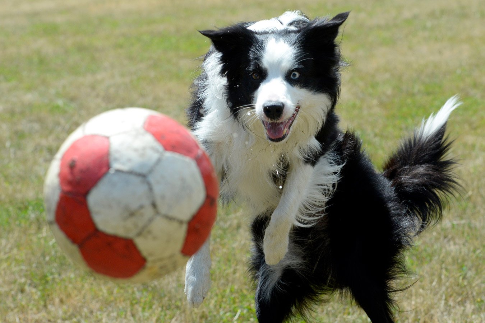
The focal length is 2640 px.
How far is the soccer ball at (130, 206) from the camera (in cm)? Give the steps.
Edges: (130, 107), (130, 282)
True size ~ 23.0 cm
Size in pixels = 282 - 107 = 175 px
Depth = focal length * true size / size in pixels = 2640 * 23.0 / 175 = 347.0 cm
